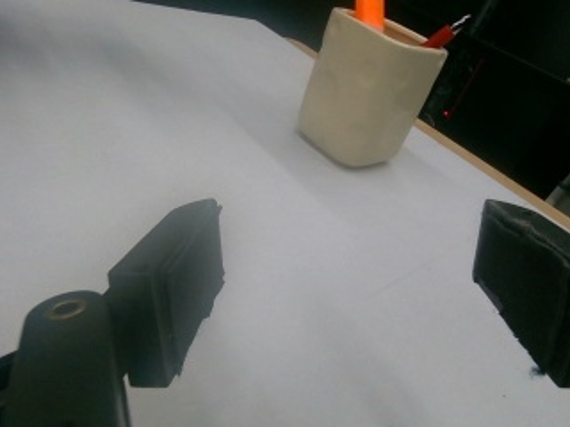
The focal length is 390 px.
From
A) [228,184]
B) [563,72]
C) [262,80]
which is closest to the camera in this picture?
[228,184]

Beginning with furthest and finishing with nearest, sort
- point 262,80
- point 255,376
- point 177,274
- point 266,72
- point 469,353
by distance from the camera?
point 266,72, point 262,80, point 469,353, point 255,376, point 177,274

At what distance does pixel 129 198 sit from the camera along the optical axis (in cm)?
22.3

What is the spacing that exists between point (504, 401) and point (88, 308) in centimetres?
19.8

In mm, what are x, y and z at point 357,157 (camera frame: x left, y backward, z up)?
(-61, -319, 47)

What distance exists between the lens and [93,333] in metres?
0.058

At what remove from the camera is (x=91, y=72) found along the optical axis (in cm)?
33.2

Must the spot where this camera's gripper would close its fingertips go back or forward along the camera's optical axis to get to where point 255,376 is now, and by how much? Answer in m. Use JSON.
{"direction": "forward", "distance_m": 0.048}

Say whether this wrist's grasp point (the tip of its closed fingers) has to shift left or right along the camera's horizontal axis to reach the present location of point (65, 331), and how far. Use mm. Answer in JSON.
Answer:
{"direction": "left", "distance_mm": 50}

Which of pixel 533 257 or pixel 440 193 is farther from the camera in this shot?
pixel 440 193

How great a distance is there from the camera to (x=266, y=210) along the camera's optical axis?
9.83 inches

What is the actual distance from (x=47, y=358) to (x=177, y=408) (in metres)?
0.102

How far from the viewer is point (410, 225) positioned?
287 mm

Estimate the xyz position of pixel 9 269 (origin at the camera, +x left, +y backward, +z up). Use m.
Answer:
(0.113, -0.169, -0.023)

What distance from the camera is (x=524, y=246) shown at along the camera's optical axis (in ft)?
0.247

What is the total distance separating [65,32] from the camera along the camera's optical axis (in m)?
0.379

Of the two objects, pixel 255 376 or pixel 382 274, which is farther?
pixel 382 274

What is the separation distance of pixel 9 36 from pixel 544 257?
1.365 ft

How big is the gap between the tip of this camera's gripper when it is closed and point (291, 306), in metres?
0.092

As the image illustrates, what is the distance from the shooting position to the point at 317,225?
25.4 centimetres

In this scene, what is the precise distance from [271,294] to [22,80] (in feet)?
0.799

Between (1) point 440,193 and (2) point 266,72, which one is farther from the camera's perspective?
(2) point 266,72

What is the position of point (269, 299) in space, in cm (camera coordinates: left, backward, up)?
(0.7, -19.3, -4.3)

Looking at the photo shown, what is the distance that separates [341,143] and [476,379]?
19.7 centimetres

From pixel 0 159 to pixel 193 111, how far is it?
0.145m

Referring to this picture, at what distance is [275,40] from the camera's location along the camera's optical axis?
0.599m

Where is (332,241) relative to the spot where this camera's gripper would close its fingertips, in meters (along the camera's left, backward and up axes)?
(-0.012, -0.133, -0.011)
